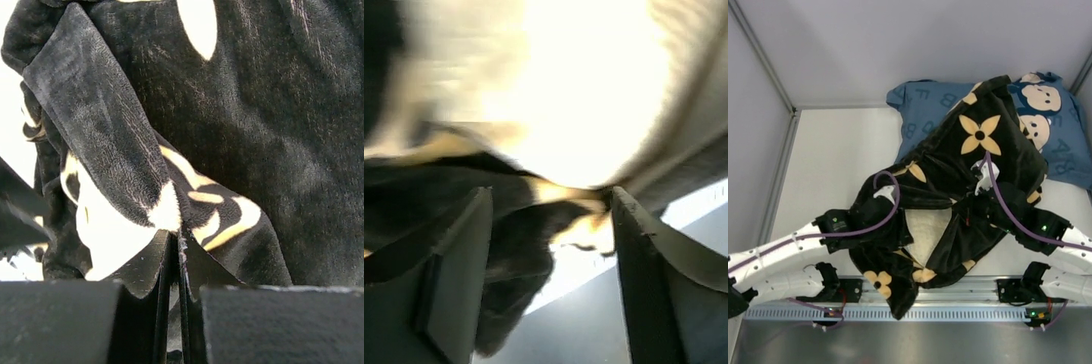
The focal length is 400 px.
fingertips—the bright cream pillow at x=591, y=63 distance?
2.4 in
